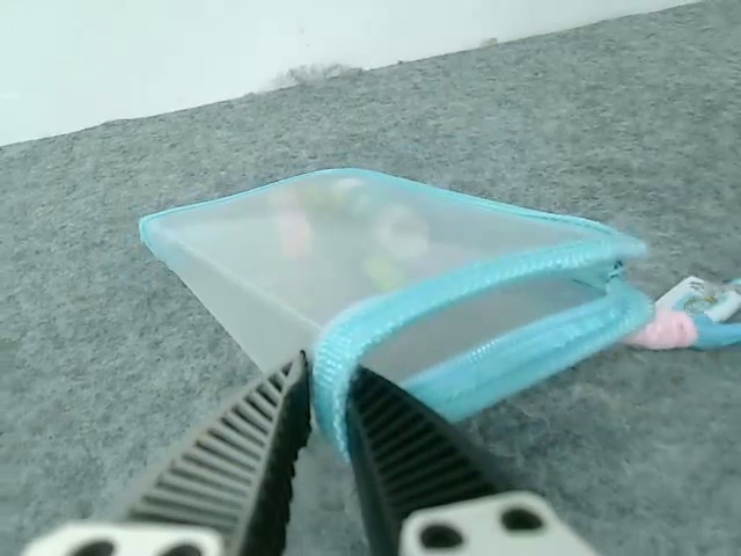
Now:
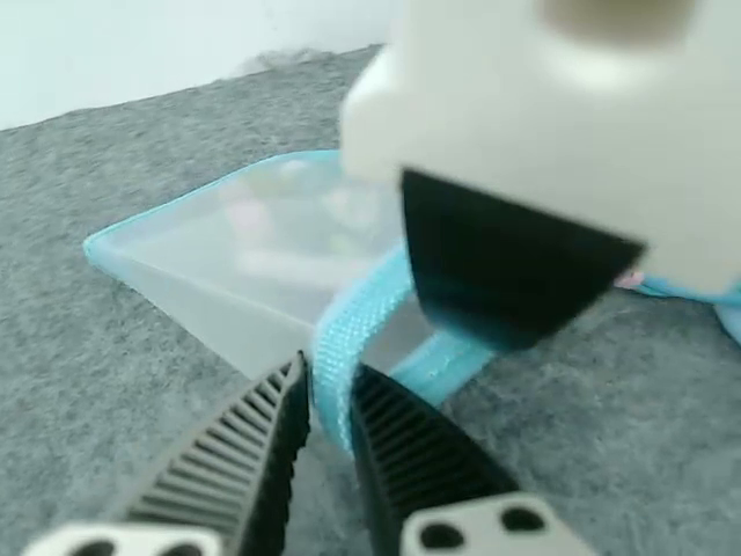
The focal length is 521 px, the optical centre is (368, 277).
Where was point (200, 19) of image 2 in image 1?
[236, 34]
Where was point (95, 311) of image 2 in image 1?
[130, 317]
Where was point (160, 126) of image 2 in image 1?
[193, 138]
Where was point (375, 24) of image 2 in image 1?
[405, 42]
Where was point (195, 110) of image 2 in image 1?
[227, 123]
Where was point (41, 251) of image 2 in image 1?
[78, 257]
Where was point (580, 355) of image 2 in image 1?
[608, 376]
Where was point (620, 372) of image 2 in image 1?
[648, 394]
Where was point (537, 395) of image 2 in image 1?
[565, 415]
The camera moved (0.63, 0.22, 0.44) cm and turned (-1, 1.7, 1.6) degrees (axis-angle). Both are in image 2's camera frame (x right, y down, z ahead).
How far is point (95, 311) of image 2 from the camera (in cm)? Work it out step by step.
Match in image 1: (130, 317)
Lens distortion: small
Without the rotation = (130, 317) rotated by (1, -1.7, -1.6) degrees = (112, 315)
Disparity in x = 112 − 95 = 17 px
Pixels from centre = 112 − 368 = -256 px
Depth = (focal length × move right − pixels from centre × move ahead) / disparity = (521 × 0.63 − (-256) × 0.44) / 17 = (328.23 − (-112.64)) / 17 = 440.87 / 17 = 25.9 cm
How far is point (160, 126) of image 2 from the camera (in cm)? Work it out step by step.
Match in image 1: (193, 138)
Lens distortion: small
Without the rotation = (193, 138) rotated by (1, -1.7, -1.6) degrees = (171, 132)
Disparity in x = 171 − 160 = 11 px
Pixels from centre = 171 − 368 = -197 px
Depth = (focal length × move right − pixels from centre × move ahead) / disparity = (521 × 0.63 − (-197) × 0.44) / 11 = (328.23 − (-86.68)) / 11 = 414.91 / 11 = 37.7 cm
